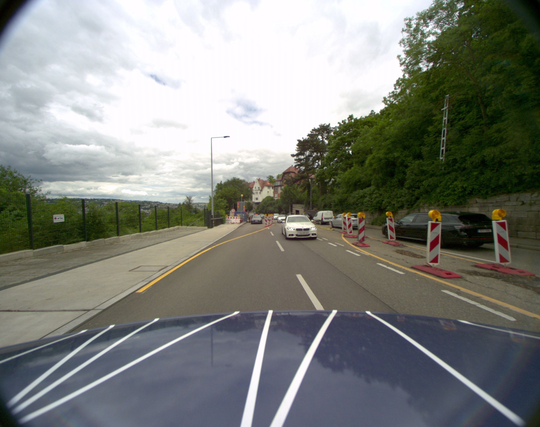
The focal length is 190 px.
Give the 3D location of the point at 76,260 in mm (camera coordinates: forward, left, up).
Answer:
(6846, 7023, -1602)

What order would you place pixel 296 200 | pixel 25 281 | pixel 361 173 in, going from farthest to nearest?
pixel 296 200
pixel 361 173
pixel 25 281

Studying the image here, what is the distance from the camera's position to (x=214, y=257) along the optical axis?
7.47 metres

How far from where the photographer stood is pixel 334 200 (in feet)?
95.1

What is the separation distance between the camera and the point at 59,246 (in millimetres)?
8028

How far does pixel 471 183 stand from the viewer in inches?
405

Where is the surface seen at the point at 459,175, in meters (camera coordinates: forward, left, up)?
(10.79, -10.72, 2.31)

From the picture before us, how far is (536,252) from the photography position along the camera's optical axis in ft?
22.2

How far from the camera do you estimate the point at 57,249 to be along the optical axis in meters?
7.49

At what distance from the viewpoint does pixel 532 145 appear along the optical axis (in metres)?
7.94

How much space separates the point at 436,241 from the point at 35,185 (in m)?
23.8

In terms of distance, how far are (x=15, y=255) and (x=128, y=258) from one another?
3617 millimetres

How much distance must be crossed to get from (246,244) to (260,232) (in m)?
6.67

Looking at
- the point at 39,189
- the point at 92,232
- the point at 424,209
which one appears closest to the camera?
the point at 92,232

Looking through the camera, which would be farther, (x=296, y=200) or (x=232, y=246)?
(x=296, y=200)

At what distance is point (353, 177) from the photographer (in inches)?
908

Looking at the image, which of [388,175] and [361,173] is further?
[361,173]

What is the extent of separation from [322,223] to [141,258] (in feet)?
65.1

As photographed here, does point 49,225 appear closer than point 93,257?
No

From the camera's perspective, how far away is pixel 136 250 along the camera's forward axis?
8.61 metres

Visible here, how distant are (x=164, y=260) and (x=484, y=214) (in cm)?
1527

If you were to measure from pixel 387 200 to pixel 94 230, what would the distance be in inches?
838

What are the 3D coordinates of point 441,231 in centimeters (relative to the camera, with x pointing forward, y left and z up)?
(468, -421, -39)
